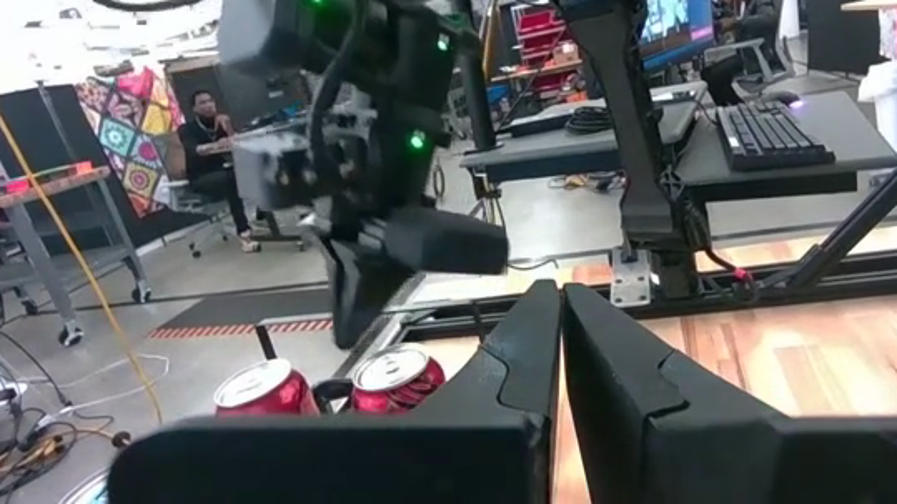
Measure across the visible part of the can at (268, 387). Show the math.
Physical size: about 6.4 cm
Endpoints: (218, 387), (310, 387)
Size in the image = 310 - 218 = 92 px
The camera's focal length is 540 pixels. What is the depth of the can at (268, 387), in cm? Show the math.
Depth = focal length * physical size / size in the image = 540 * 6.4 / 92 = 37.6 cm
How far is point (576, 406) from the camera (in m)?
0.089
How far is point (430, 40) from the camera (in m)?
0.309
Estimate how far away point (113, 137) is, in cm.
463.0
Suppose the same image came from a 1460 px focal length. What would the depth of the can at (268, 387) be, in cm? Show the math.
Depth = focal length * physical size / size in the image = 1460 * 6.4 / 92 = 101.6 cm
